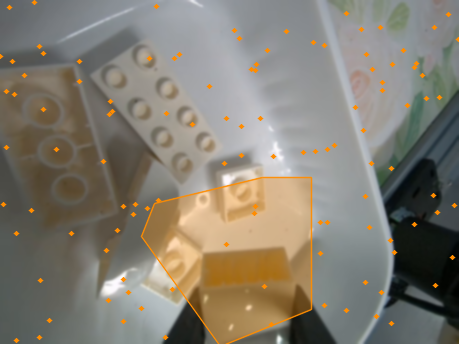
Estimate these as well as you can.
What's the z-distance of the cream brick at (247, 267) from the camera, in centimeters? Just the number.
8.1
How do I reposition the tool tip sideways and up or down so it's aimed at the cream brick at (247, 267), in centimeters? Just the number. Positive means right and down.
0.0, -2.0
